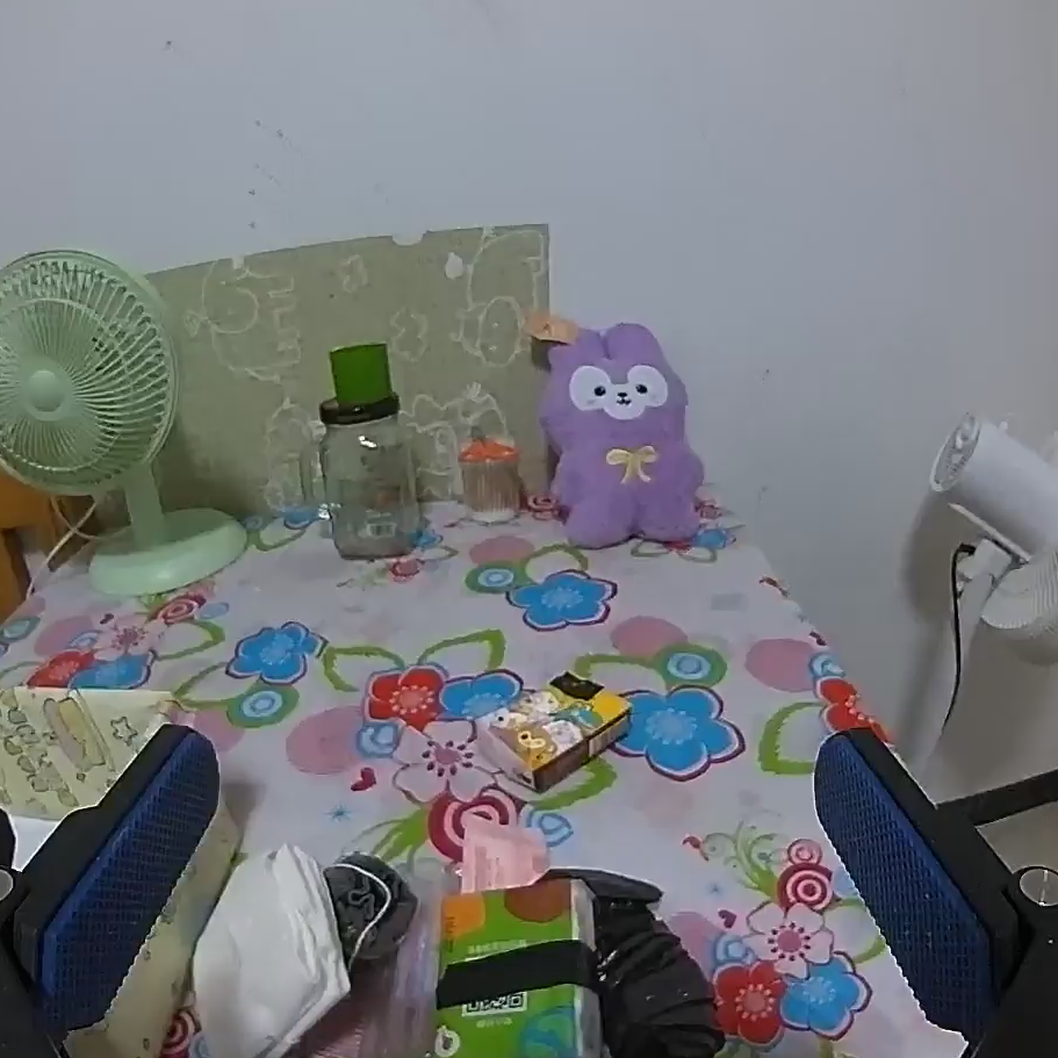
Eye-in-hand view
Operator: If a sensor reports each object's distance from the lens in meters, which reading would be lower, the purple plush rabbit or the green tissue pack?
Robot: The green tissue pack
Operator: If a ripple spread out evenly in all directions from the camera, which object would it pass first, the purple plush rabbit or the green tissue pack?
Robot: The green tissue pack
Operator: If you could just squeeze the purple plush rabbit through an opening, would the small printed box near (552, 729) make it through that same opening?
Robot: Yes
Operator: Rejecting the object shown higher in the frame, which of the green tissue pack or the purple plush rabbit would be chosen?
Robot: The green tissue pack
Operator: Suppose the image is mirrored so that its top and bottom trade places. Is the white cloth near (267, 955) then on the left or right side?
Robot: Left
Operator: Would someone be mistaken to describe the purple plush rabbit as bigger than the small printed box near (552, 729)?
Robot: No
